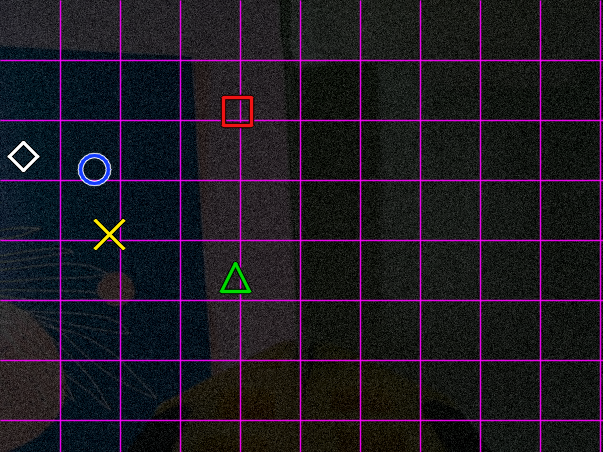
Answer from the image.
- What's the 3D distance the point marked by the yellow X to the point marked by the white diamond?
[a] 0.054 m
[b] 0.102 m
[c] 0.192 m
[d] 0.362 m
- b
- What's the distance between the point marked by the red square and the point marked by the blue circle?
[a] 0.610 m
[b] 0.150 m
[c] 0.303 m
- b
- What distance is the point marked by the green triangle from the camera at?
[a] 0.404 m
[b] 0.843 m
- a
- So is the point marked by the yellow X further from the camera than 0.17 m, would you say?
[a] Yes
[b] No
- a
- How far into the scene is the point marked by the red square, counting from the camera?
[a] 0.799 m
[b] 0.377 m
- b
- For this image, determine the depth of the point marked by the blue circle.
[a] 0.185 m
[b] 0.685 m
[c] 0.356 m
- c
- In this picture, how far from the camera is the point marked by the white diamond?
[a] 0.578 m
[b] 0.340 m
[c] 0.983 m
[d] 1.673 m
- b
